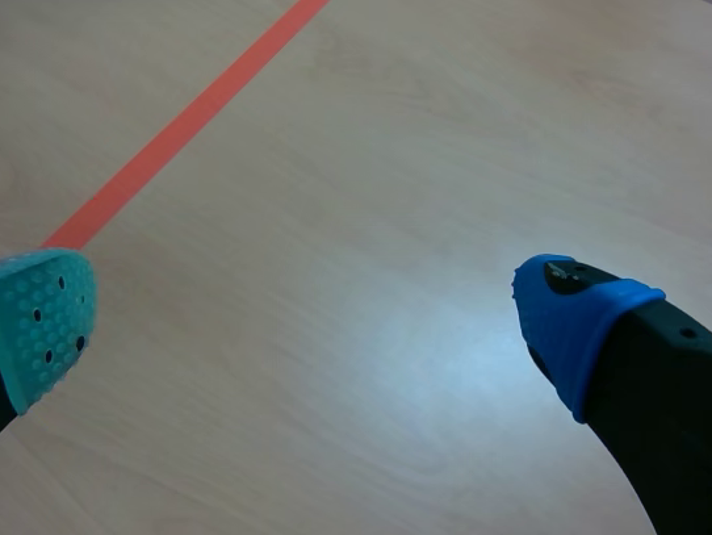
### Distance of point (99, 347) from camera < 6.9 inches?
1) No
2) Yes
1

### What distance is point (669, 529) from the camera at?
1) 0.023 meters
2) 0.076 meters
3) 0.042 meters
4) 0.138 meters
2

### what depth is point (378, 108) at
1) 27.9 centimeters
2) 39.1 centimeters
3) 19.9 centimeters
2

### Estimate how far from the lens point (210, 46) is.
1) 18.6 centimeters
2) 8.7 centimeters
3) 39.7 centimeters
3

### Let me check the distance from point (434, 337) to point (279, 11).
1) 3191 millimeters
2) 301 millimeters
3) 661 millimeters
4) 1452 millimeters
2

